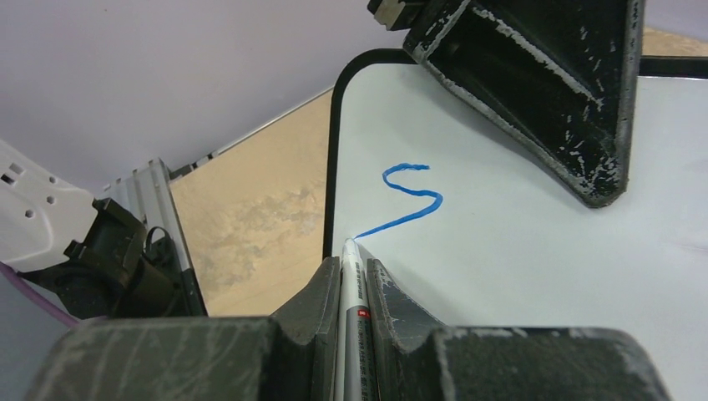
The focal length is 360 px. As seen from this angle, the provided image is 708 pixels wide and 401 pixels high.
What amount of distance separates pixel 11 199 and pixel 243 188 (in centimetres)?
27.7

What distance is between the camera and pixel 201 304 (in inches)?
16.05

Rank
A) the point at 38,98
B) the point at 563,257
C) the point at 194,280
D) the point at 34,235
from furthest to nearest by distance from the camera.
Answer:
the point at 38,98 → the point at 194,280 → the point at 34,235 → the point at 563,257

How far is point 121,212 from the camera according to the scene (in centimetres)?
33.5

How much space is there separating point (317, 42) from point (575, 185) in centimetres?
59.6

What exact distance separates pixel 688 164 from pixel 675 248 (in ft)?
0.088

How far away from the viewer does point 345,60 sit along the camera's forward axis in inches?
26.58

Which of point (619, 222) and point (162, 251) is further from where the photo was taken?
point (162, 251)

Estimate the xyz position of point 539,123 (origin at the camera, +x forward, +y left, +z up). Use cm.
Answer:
(12.0, -5.9, 2.7)

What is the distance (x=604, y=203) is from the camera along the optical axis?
0.121m

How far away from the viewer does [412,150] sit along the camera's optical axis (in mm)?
156

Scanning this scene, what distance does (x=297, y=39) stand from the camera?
1.997ft

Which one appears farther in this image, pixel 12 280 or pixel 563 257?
pixel 12 280

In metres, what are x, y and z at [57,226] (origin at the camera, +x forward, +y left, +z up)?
(0.278, 0.236, -0.016)

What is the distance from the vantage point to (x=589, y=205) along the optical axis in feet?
0.412

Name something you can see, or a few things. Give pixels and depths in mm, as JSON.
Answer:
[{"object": "slim white marker", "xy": [352, 288], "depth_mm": 114}]

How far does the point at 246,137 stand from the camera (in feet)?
2.025
